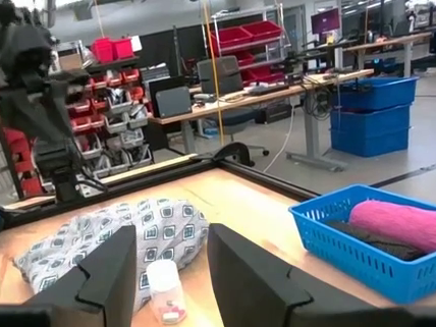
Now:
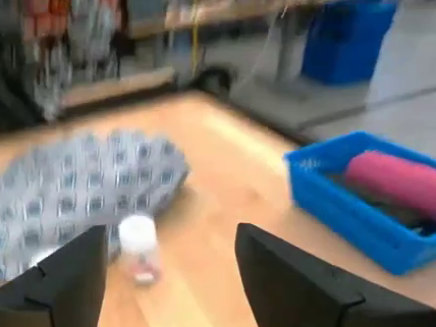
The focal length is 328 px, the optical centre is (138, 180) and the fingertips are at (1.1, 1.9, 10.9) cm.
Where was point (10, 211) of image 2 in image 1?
[59, 261]
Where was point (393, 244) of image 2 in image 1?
[389, 274]
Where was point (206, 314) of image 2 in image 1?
out of view
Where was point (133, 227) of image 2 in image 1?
[160, 270]
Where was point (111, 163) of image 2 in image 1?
[140, 222]
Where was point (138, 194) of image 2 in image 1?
[163, 245]
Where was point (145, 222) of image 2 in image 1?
[169, 264]
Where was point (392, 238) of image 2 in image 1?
[385, 267]
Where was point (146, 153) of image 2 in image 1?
[169, 213]
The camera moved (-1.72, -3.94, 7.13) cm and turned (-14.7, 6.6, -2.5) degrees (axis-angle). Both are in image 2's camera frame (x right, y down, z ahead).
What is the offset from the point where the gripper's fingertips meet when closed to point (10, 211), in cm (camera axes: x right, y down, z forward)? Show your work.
Same point in image 1: (59, 261)
Lens distortion: small
With the camera's turn undone = (59, 261) rotated by (14.7, -6.6, 2.5) degrees = (19, 172)
Disparity in y = 172 − 211 = -39 px
Pixels from centre = 172 − 180 = -8 px
Depth = (focal length × move down − pixels from centre × move ahead) ÷ disparity = (328 × (-3.94) − (-8) × 7.13) ÷ (-39) = (-1292.32 − (-57.04)) ÷ (-39) = -1235.28 ÷ (-39) = 31.7 cm
Right of the camera = (x − centre x) × depth ÷ focal length = (10 − 138) × 31.7 ÷ 328 = -12.4 cm
Down from the camera = (y − centre y) × depth ÷ focal length = (211 − 180) × 31.7 ÷ 328 = 3.0 cm
From the fingertips = (right, down, depth) − fingertips = (-12.4, 3.0, 31.7) − (1.1, 1.9, 10.9) = (-13.5, 1.1, 20.8) cm
Between the fingers? no
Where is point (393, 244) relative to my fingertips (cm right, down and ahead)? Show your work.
Same point in image 1: (389, 274)
Lens distortion: small
With the camera's turn undone = (389, 274) rotated by (14.7, -6.6, 2.5) degrees = (323, 193)
Disparity in x = 323 − 393 = -70 px
Pixels from centre = 323 − 138 = 185 px
Depth = (focal length × move right − pixels from centre × move ahead) ÷ disparity = (328 × (-1.72) − 185 × 7.13) ÷ (-70) = (-564.16 − 1319.05) ÷ (-70) = -1883.21 ÷ (-70) = 26.9 cm
Right of the camera ≈ 21.2 cm
Down from the camera ≈ 5.4 cm
From the fingertips = (right, down, depth) − fingertips = (21.2, 5.4, 26.9) − (1.1, 1.9, 10.9) = (20.1, 3.5, 16.0) cm
Between the fingers? no
